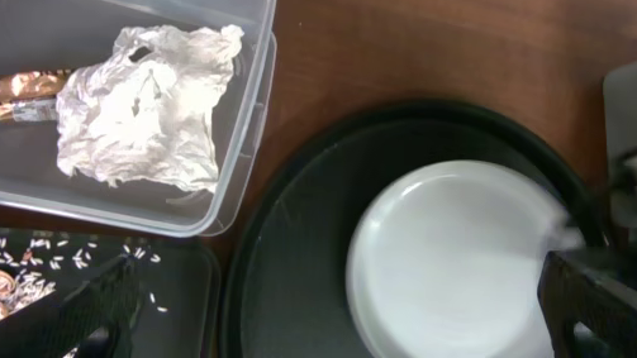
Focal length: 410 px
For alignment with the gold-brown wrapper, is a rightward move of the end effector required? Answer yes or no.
no

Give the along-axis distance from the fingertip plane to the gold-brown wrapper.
0.204 metres

